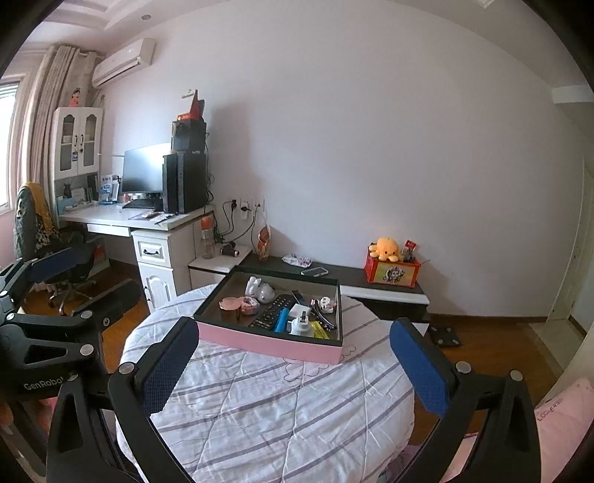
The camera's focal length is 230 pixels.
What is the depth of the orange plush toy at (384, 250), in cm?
133.2
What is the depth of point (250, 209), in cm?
149.7
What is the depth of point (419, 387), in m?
0.078
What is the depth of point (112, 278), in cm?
171.5
